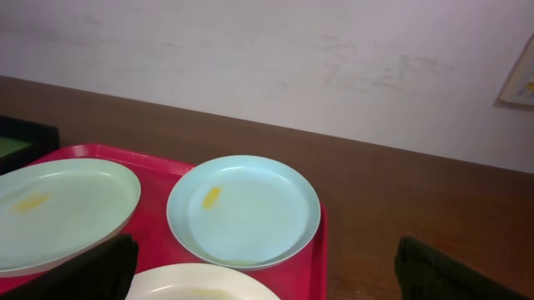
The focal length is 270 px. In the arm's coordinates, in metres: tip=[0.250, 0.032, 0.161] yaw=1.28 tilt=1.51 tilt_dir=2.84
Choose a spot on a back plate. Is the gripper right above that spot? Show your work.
Back plate: pixel (244, 209)
Spot straight below the gripper: below the image
Gap right in the image ~ -0.010 m
Gap up in the image ~ 0.206 m
Image right, in the arm's axes = (cos(yaw), sin(yaw)) = (cos(1.28), sin(1.28)) = (0.287, 0.958)
Image up, in the arm's axes = (-sin(yaw), cos(yaw)) = (-0.958, 0.287)
Move = gap right * image right + gap up * image up = -0.010 * (0.287, 0.958) + 0.206 * (-0.958, 0.287) = (-0.200, 0.050) m
Target = tip + move = (0.250, 0.032) + (-0.200, 0.050) = (0.050, 0.082) m
Distance to move = sqrt((-0.200)**2 + 0.050**2) = 0.206 m
Lined up (within 0.02 m)? 0.206 >= 0.02, so no
